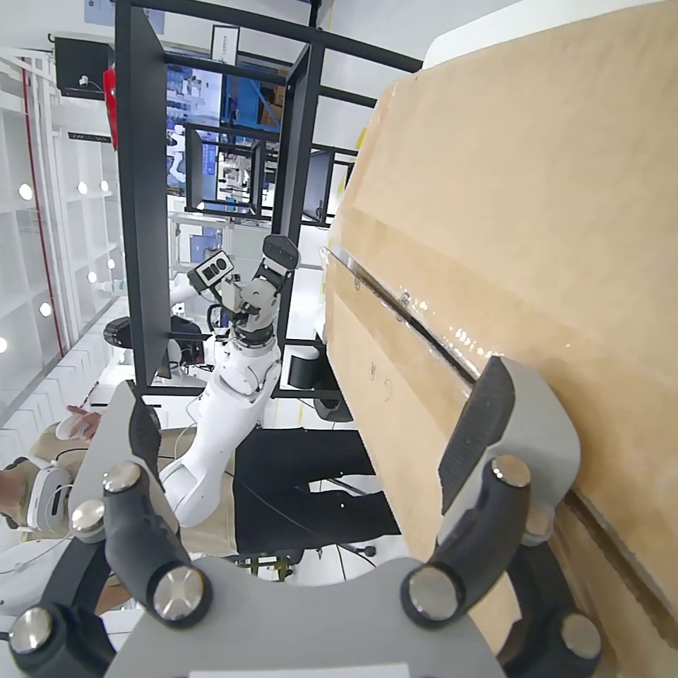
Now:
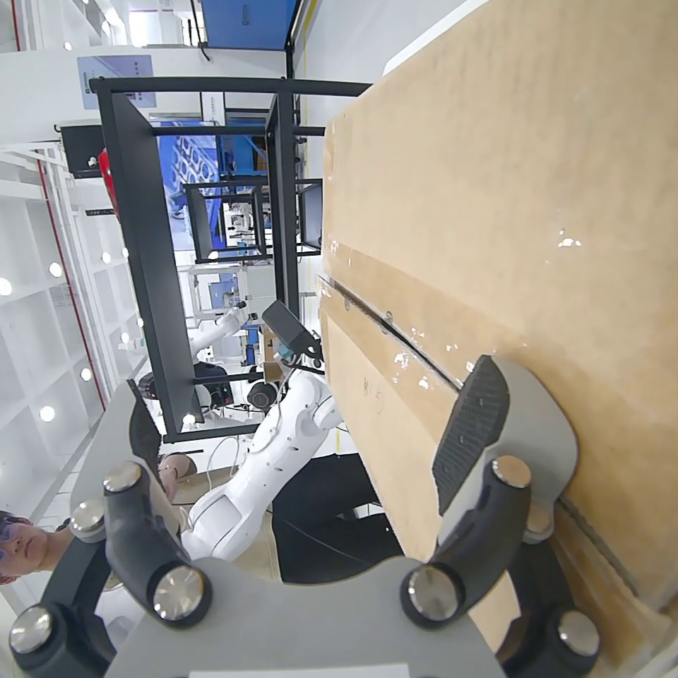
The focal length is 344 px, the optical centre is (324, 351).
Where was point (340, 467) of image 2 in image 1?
[304, 441]
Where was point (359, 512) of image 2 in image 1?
[315, 486]
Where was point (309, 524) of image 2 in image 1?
[268, 492]
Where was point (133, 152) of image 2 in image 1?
[143, 78]
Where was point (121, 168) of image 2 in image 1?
[128, 93]
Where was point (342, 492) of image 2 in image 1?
[303, 466]
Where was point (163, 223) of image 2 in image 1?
[161, 162]
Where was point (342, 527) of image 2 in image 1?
[300, 498]
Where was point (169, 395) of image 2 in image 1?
[144, 348]
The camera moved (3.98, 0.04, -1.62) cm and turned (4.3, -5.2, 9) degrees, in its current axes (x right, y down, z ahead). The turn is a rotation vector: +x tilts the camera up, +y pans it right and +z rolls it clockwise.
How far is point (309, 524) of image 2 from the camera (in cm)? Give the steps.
Same point in image 1: (268, 492)
Lens distortion: small
With the camera's turn undone = (268, 492) rotated by (-4.3, 5.2, -9) degrees = (323, 527)
Parallax in x = 323 - 309 = 14 px
Pixels from centre = 323 - 324 = -1 px
Depth = (focal length * move right - pixels from centre * move ahead) / parallax = (344 * 3.98 - (-1) * (-1.62)) / 14 = (1369.12 - 1.62) / 14 = 1367.5 / 14 = 97.7 cm
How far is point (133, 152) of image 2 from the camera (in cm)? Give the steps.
Same point in image 1: (143, 78)
Lens distortion: too large to triangulate
Depth by eye ~ 71.2 cm
